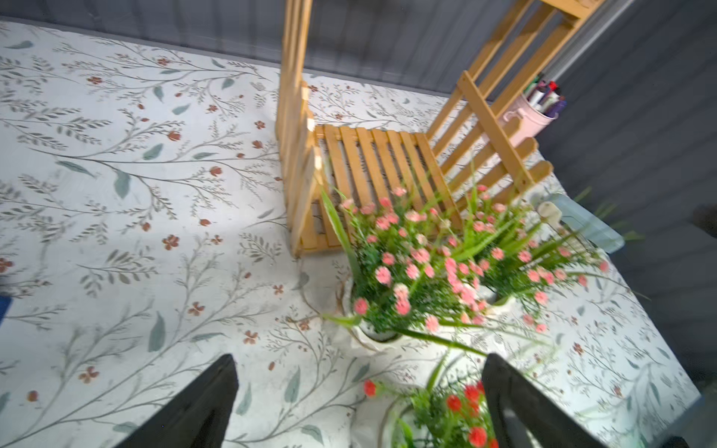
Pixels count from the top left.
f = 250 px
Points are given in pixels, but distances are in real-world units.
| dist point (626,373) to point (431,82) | 0.685 m |
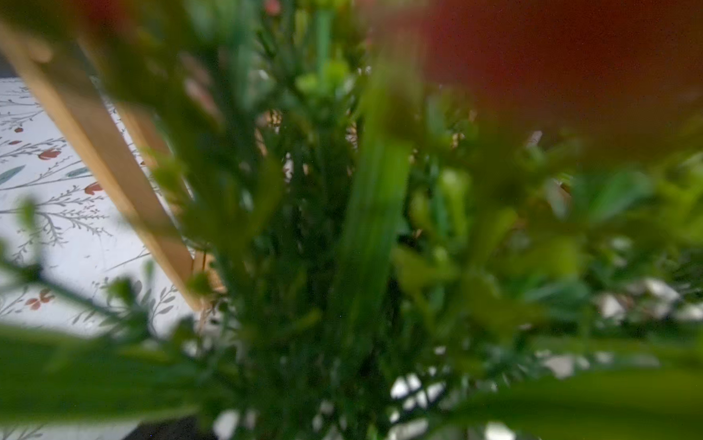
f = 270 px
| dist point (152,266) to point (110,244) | 0.050 m |
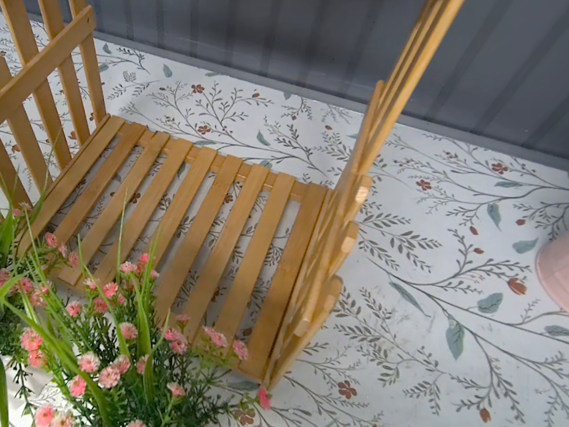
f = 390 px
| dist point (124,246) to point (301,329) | 0.218 m |
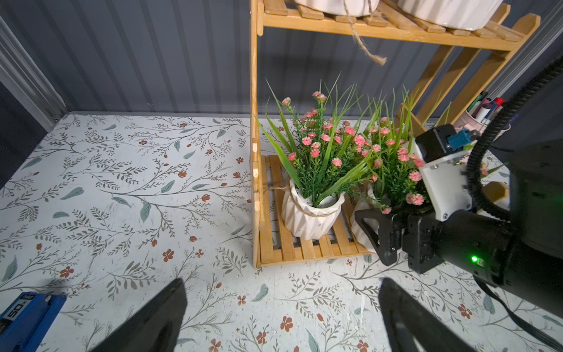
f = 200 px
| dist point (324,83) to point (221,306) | 0.525 m |
